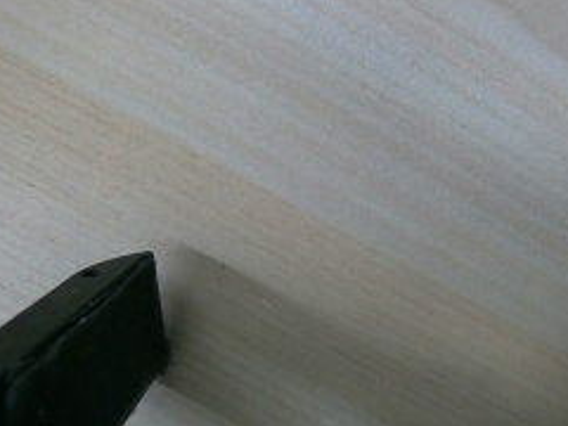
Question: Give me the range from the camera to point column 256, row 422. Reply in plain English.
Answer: Roughly 9.6 cm from the viewpoint.

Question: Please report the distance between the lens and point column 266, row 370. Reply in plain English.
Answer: Depth: 9.7 cm.

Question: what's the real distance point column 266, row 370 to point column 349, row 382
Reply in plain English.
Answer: It's about 1.6 cm.

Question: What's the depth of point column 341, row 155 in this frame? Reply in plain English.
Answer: Close to 9.6 cm.

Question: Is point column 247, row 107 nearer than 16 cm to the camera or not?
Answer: yep

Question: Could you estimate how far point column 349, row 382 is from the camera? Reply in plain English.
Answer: Estimated at 9.4 cm.

